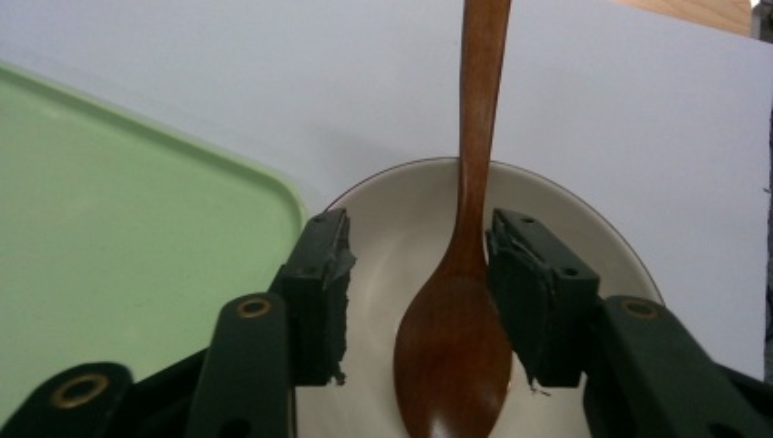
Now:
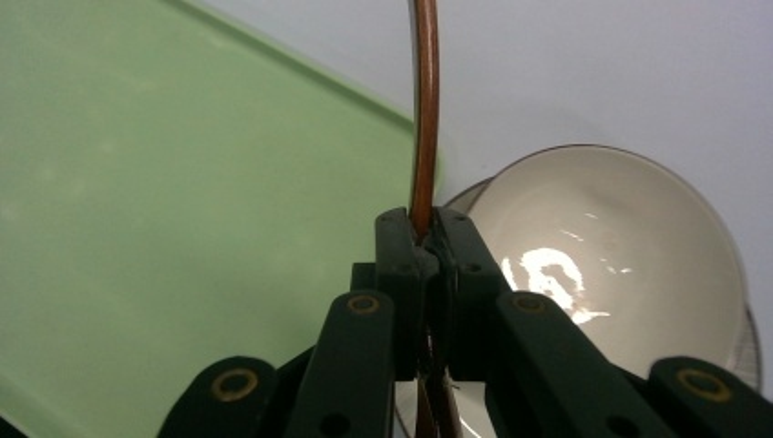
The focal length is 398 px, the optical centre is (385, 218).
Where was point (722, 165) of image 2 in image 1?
[619, 199]
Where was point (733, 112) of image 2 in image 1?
[615, 147]
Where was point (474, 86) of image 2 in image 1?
[347, 141]
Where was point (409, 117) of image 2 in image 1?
[269, 174]
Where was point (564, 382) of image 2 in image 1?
on the gripper
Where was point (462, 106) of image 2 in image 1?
[334, 162]
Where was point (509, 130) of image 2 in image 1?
hidden
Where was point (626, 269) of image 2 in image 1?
hidden
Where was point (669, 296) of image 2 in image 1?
hidden
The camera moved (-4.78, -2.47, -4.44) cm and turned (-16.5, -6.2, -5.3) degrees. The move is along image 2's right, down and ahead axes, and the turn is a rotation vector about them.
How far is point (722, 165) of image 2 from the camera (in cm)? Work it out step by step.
In image 1: (619, 199)
Lens distortion: small
Without the rotation = (619, 199) rotated by (16.5, 6.2, 5.3) degrees = (702, 101)
Disparity in y = 101 − 165 = -64 px
Pixels from centre = 101 − 218 = -117 px
Depth = (focal length × move down − pixels from centre × move ahead) ÷ disparity = (398 × (-2.47) − (-117) × (-4.44)) ÷ (-64) = (-983.06 − 519.48) ÷ (-64) = -1502.54 ÷ (-64) = 23.5 cm
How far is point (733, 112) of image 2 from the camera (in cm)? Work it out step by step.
In image 1: (615, 147)
Lens distortion: small
Without the rotation = (615, 147) rotated by (16.5, 6.2, 5.3) degrees = (716, 36)
Disparity in y = 36 − 112 = -76 px
Pixels from centre = 36 − 218 = -182 px
Depth = (focal length × move down − pixels from centre × move ahead) ÷ disparity = (398 × (-2.47) − (-182) × (-4.44)) ÷ (-76) = (-983.06 − 808.08) ÷ (-76) = -1791.14 ÷ (-76) = 23.6 cm
